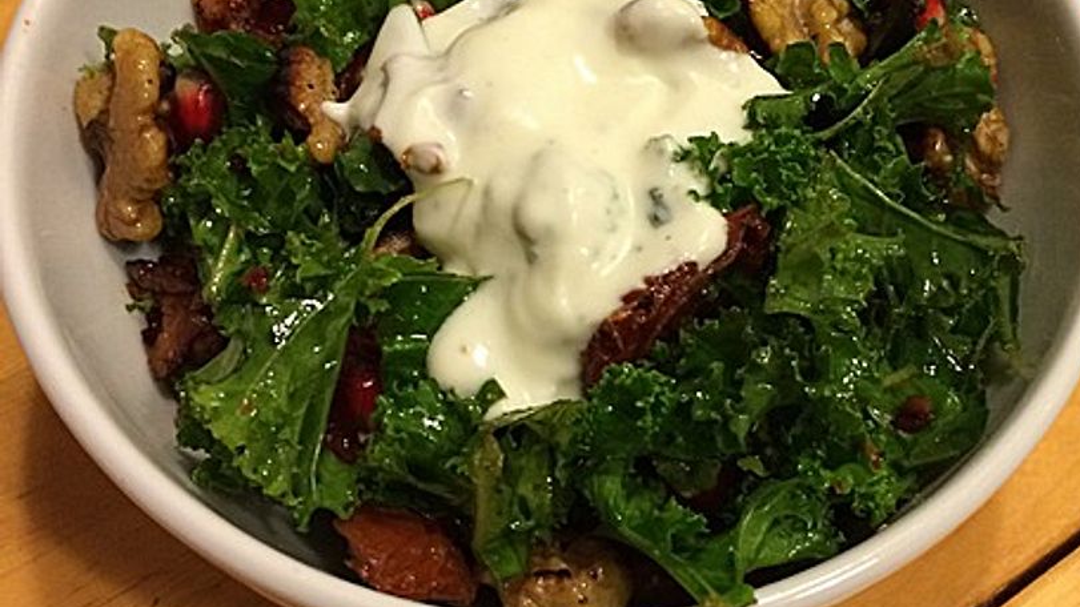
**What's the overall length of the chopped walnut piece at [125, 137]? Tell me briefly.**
2.8 cm end to end.

